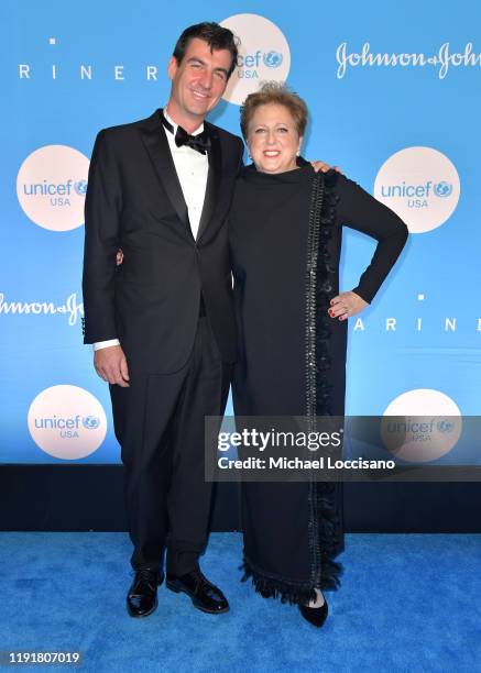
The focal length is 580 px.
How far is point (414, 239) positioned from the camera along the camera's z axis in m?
2.65

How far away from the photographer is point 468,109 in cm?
255

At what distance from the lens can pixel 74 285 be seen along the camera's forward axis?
2656 mm

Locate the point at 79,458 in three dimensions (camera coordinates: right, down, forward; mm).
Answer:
(-775, 586, 2799)

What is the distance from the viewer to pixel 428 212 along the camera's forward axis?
2.62 meters

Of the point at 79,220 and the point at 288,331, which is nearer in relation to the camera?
the point at 288,331

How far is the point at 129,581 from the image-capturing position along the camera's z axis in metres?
2.33

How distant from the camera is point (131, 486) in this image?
2141mm

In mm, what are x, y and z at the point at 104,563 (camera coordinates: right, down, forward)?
(-574, 957, 2443)

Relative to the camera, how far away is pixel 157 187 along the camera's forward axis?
190cm

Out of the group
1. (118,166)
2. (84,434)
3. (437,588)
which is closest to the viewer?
(118,166)

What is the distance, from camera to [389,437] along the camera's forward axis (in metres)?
2.82

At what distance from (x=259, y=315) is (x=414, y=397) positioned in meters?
1.19

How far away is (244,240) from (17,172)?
48.4 inches

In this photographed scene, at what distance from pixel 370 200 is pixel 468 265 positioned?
36.1 inches

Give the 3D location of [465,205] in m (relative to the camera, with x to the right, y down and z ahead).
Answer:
(1.01, -0.59, 2.62)

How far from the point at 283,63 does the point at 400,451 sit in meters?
1.87

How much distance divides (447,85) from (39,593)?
269 centimetres

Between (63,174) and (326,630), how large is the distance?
2113 millimetres

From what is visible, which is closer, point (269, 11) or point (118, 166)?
point (118, 166)

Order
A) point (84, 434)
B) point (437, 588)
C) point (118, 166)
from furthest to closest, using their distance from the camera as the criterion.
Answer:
point (84, 434)
point (437, 588)
point (118, 166)

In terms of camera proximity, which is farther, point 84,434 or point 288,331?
point 84,434

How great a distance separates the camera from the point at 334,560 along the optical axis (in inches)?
97.0
